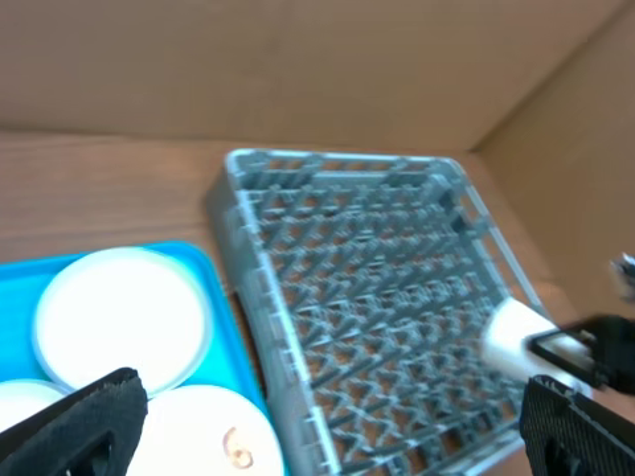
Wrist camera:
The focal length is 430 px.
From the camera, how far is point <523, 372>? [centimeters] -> around 43 centimeters
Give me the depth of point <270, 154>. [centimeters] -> around 63 centimeters
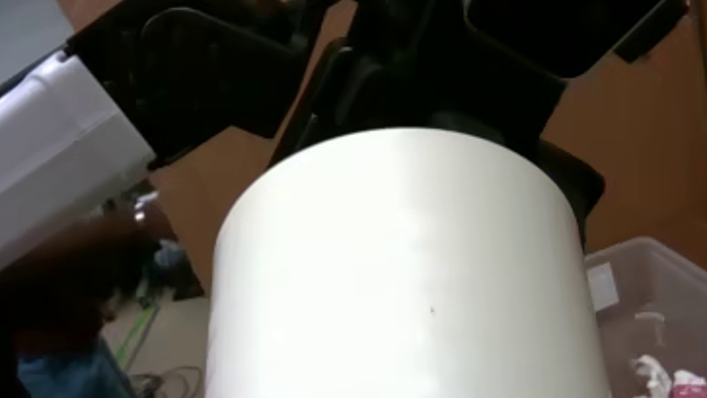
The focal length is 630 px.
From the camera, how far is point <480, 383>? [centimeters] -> around 8 centimeters
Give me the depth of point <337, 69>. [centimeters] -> around 18 centimeters
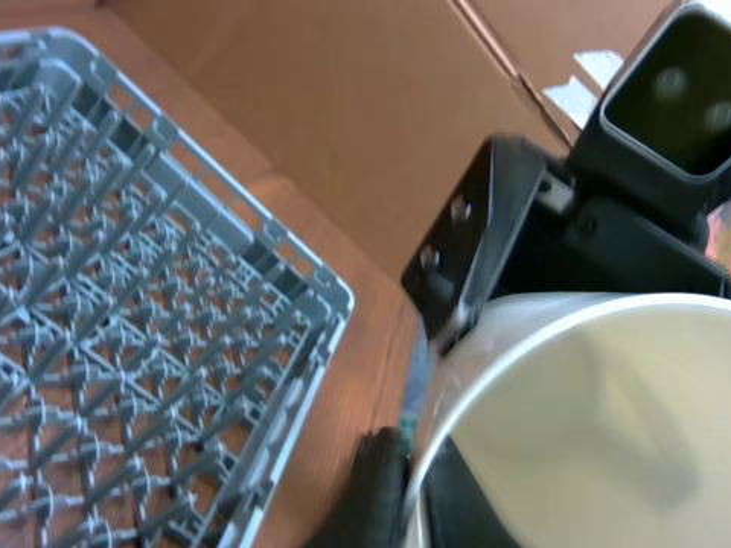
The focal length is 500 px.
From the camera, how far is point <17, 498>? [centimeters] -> around 41 centimeters
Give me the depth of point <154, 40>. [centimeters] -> around 89 centimeters
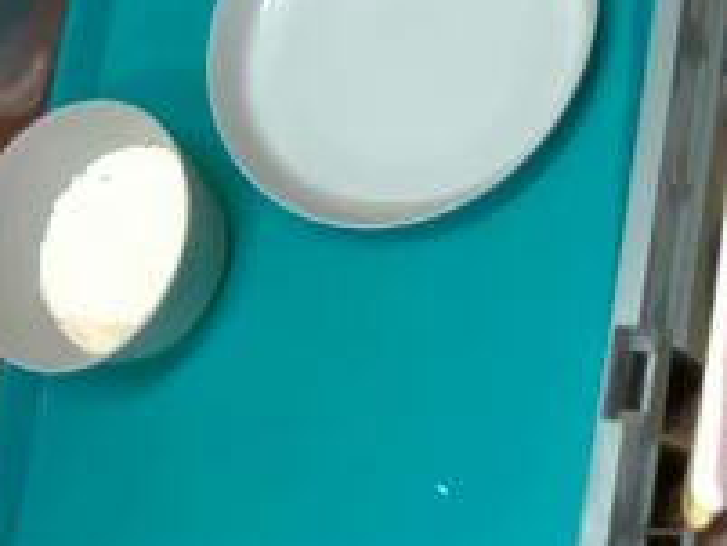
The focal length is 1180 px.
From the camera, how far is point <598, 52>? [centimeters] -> around 49 centimeters
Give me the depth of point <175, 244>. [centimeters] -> around 55 centimeters
